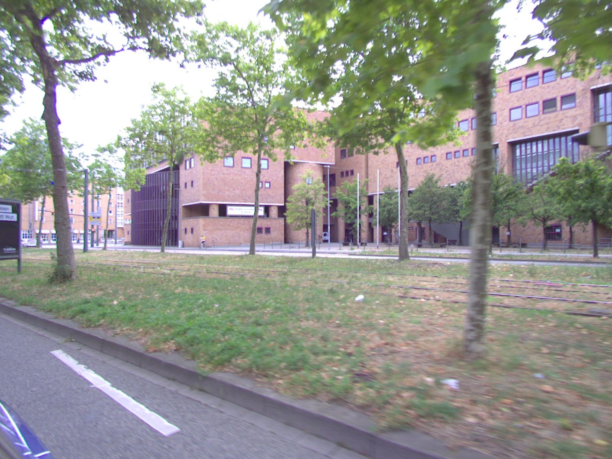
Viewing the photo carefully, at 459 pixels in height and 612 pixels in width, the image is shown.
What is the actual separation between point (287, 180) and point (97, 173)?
98.8ft

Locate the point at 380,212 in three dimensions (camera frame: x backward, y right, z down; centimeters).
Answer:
(-4389, 856, -185)

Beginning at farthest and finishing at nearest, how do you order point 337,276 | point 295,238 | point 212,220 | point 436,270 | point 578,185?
point 295,238 → point 212,220 → point 578,185 → point 436,270 → point 337,276

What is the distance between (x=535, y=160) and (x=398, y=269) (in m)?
38.3

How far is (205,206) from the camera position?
57201 mm

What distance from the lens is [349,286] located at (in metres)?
10.2

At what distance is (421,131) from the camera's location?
468 cm

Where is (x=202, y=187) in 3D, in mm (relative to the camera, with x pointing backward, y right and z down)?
(-54059, -14258, -5665)

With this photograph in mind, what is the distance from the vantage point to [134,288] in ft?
30.0

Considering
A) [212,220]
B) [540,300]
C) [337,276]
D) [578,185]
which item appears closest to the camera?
[540,300]

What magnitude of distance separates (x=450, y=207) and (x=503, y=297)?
33.6 m

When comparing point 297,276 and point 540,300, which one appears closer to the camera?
point 540,300

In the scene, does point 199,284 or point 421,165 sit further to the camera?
point 421,165

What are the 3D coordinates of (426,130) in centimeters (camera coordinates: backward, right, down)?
(-458, 145, -116)

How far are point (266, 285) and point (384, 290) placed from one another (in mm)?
3025

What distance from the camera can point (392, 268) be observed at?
15010 millimetres

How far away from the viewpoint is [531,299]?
7628 mm

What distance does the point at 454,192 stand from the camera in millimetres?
43334

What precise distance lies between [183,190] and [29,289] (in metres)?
51.4

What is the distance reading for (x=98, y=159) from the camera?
36972 mm

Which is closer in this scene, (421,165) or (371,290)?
(371,290)

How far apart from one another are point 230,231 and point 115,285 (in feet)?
151

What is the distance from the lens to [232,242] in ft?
182
